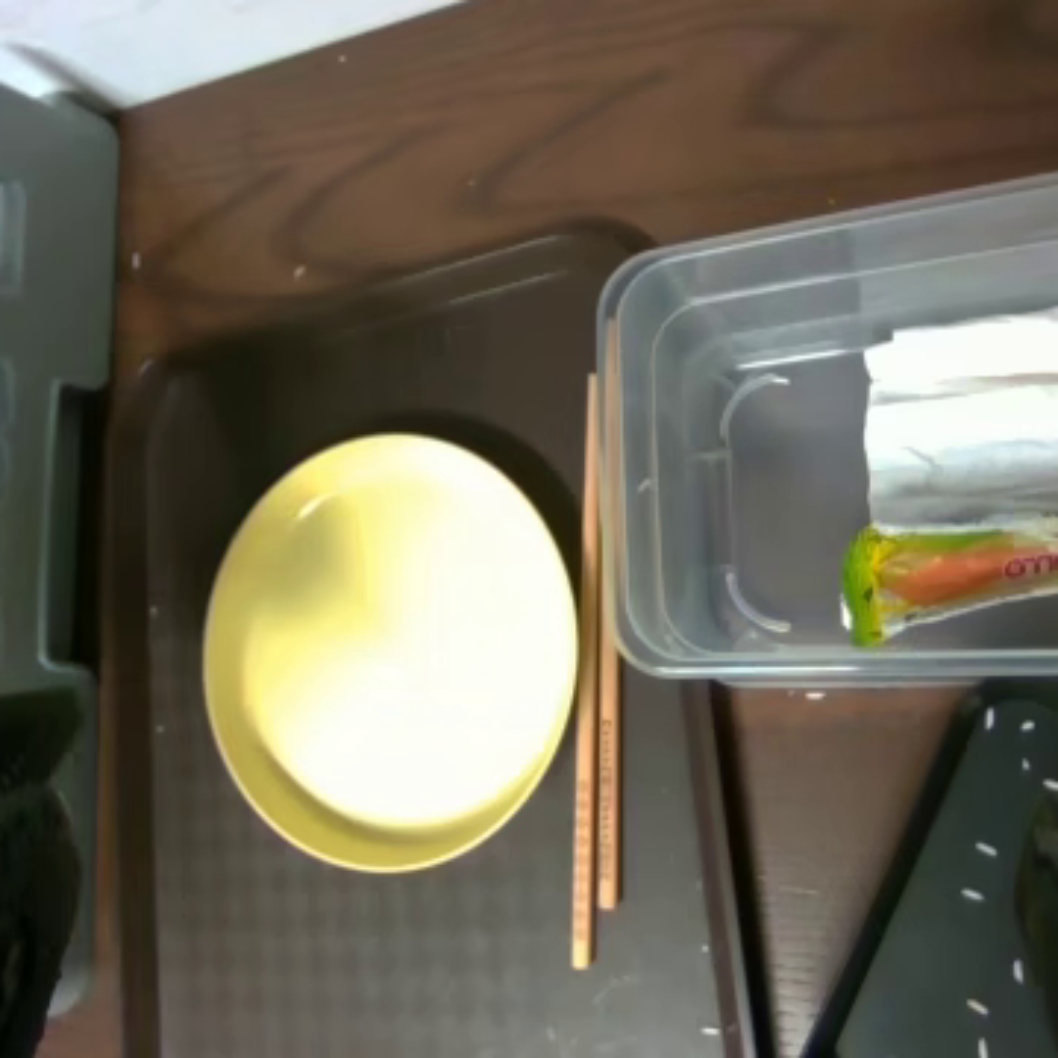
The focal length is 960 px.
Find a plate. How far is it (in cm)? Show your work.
Location: (389, 627)
Endpoints: (390, 436), (390, 871)
Apparent span = 871 - 436 = 435 px
True span ≈ 19.0 cm
Distance from the camera = focal length * true span / apparent span = 960 * 19.0 / 435 = 41.9 cm
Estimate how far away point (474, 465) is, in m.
0.41
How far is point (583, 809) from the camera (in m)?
0.38
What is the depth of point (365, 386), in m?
0.45
